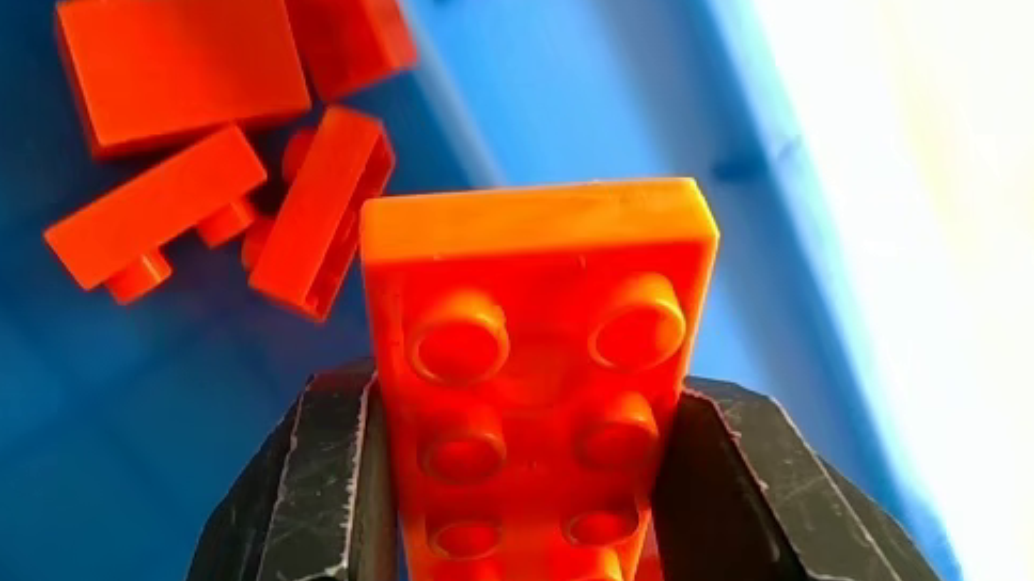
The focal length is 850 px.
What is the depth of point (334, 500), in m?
0.070
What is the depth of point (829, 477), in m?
0.074
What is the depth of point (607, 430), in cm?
8.7
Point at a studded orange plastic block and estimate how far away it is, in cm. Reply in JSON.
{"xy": [537, 374], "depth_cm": 8.3}
